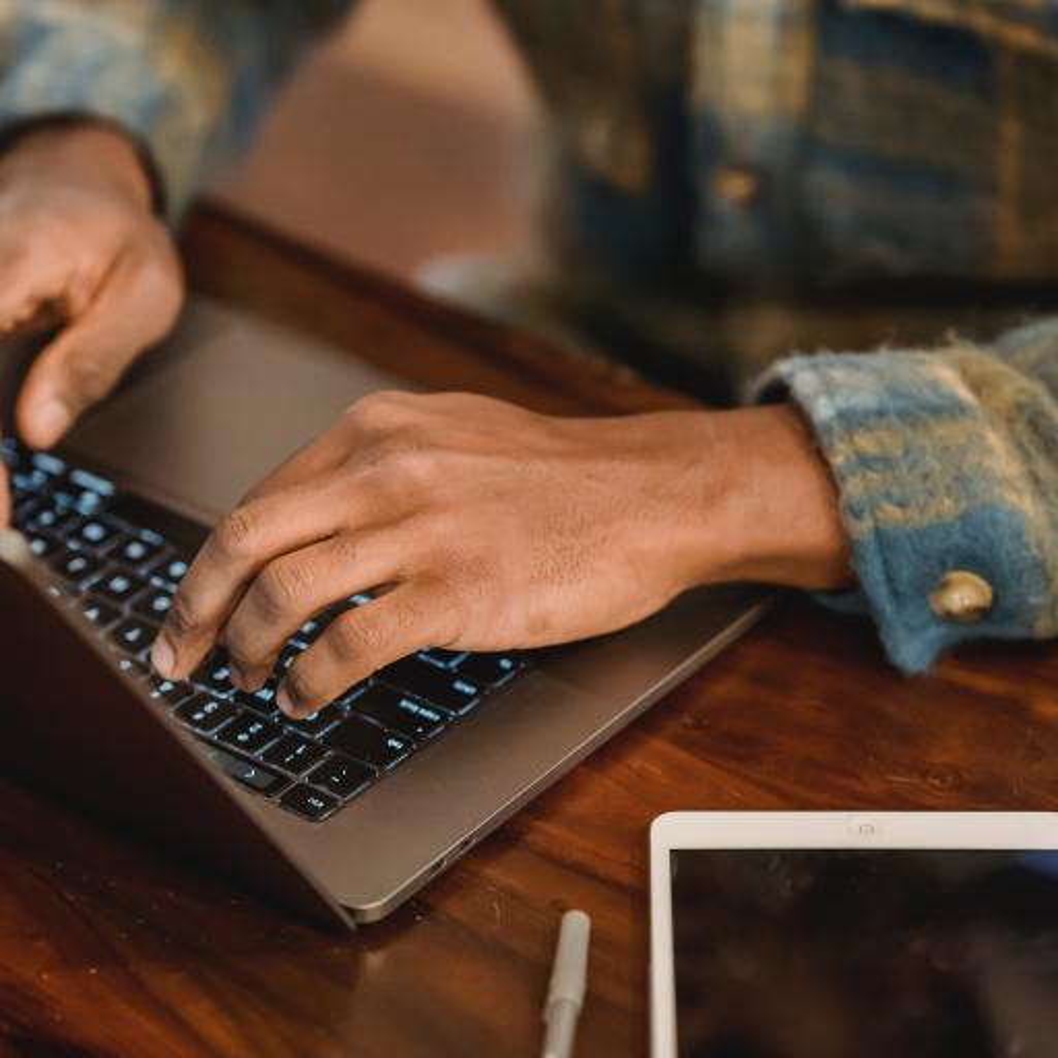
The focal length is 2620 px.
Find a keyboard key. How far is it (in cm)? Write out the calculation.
Location: (432, 685)
Opposite edges: (385, 668), (476, 701)
Apparent size = √((476 − 385)² + (701 − 668)²) = 97 px
Actual size ≈ 3.0 cm
Distance = focal length × actual size / apparent size = 2620 × 3.0 / 97 = 81.0 cm
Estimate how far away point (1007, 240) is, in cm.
107.3
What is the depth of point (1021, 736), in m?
0.811
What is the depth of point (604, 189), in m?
1.215
